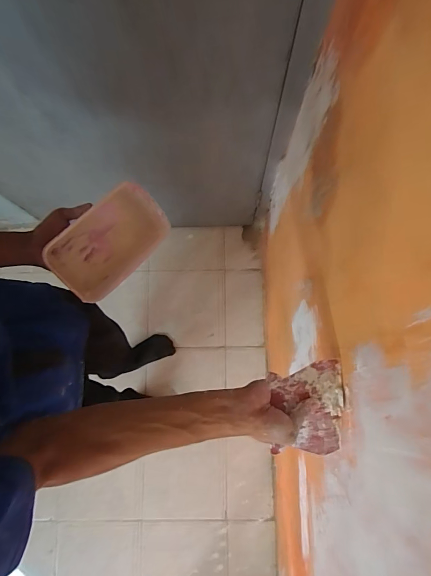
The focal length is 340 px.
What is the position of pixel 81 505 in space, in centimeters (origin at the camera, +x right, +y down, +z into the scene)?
(-47.2, 76.5, 121.3)

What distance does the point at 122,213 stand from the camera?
0.550m

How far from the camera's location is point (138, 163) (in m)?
0.856

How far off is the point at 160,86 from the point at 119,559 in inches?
56.37

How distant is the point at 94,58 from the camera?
22.37 inches

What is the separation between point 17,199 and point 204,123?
73.6 centimetres

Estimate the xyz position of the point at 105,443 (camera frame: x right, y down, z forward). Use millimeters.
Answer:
(-123, 173, 385)

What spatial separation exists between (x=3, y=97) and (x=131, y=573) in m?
1.436

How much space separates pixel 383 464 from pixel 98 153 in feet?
2.699

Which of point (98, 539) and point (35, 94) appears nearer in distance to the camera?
point (35, 94)

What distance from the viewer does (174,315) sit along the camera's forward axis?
1.286 m

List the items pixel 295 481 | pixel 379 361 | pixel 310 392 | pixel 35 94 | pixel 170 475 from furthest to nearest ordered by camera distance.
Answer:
pixel 170 475 → pixel 295 481 → pixel 35 94 → pixel 310 392 → pixel 379 361

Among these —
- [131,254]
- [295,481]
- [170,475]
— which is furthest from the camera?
[170,475]

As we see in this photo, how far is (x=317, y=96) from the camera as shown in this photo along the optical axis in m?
0.533

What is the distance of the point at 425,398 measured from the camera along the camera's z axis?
0.272m

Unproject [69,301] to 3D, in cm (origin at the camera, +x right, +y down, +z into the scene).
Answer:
(-25.7, 2.3, 60.6)

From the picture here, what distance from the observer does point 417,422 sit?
0.282 metres

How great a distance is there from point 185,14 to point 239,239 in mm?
881

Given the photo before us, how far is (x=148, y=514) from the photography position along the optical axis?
1.203 meters

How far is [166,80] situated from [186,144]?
17.9 cm

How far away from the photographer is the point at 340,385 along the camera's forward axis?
455mm

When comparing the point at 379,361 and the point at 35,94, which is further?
the point at 35,94

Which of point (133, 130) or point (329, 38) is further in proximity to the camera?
point (133, 130)
